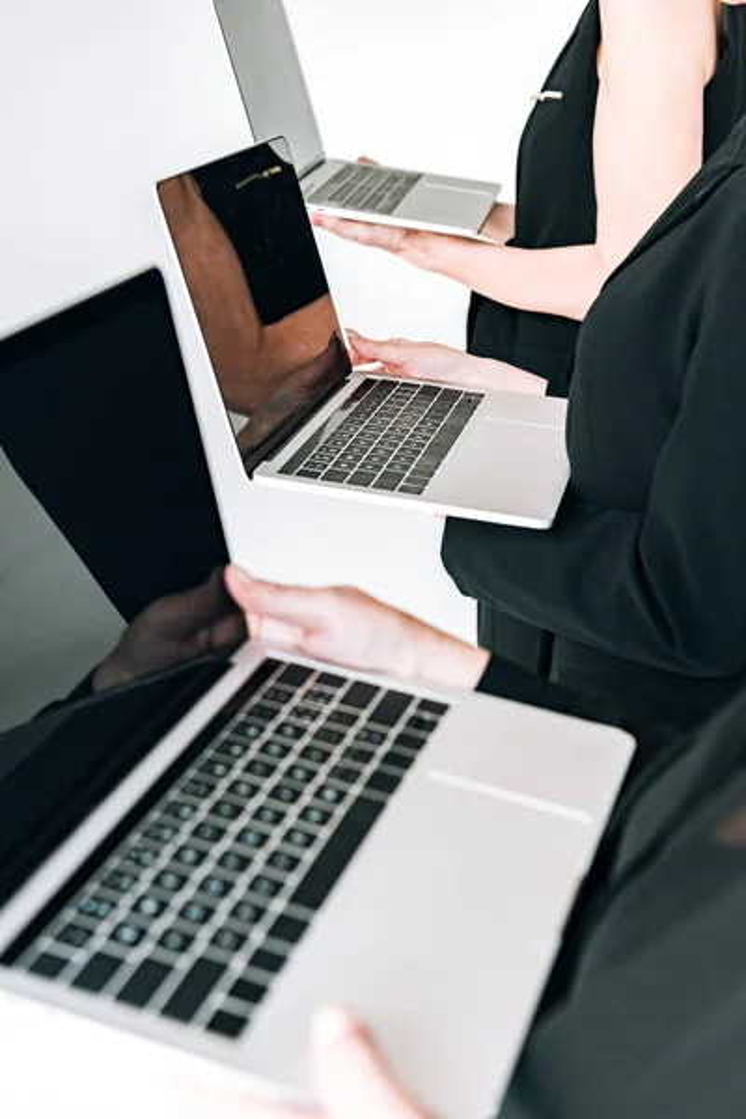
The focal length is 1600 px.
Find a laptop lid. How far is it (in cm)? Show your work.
Pixel: (258, 291)
Endpoints: (228, 157), (288, 437)
Span in pixels = sqrt((288 - 228)**2 + (437 - 157)**2) = 286 px
Physical span ~ 20.1 cm
Depth = focal length * physical span / span in pixels = 1600 * 20.1 / 286 = 112.4 cm
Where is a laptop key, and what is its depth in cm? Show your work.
Pixel: (336, 855)
Endpoints: (301, 905), (372, 801)
Span in pixels = sqrt((372 - 301)**2 + (905 - 801)**2) = 126 px
Physical span ~ 6.2 cm
Depth = focal length * physical span / span in pixels = 1600 * 6.2 / 126 = 78.7 cm
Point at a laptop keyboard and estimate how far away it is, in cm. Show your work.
Pixel: (237, 853)
Endpoints: (103, 991), (390, 692)
Span in pixels = sqrt((390 - 103)**2 + (991 - 692)**2) = 414 px
Physical span ~ 20.2 cm
Depth = focal length * physical span / span in pixels = 1600 * 20.2 / 414 = 78.1 cm
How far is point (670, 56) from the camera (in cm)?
104.4
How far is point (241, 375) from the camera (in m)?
1.084
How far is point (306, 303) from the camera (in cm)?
120.1
